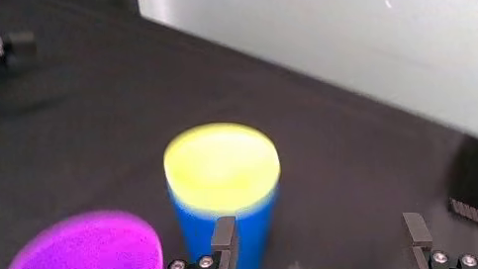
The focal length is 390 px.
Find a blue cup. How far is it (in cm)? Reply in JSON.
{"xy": [223, 170], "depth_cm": 22.9}
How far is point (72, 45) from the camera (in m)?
0.540
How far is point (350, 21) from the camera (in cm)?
73.7
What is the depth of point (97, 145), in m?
0.369
